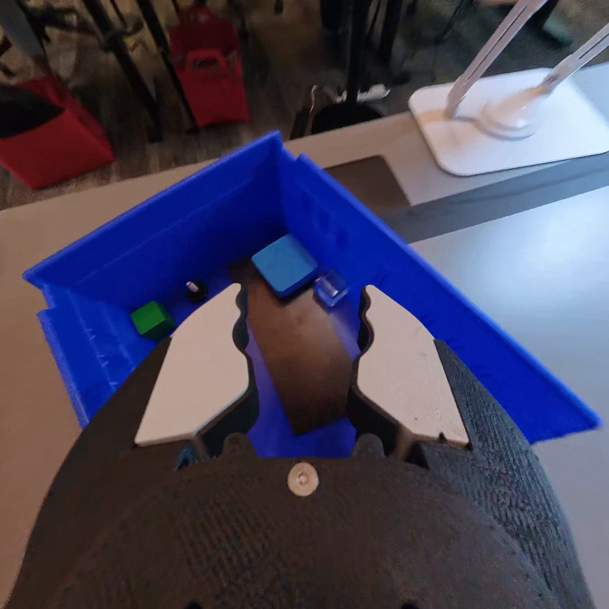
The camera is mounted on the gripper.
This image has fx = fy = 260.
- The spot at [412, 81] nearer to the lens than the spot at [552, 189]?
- No.
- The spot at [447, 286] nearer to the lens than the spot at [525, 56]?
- Yes.
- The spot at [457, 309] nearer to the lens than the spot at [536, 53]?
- Yes.
